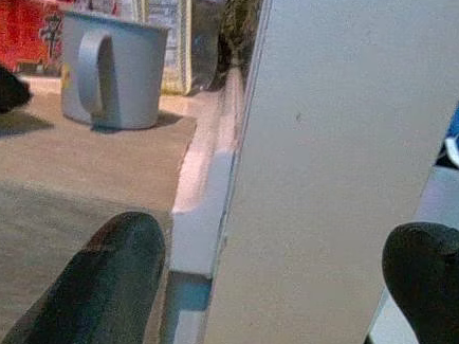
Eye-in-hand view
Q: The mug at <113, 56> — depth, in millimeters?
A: About 299 mm
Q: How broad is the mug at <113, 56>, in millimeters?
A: About 72 mm
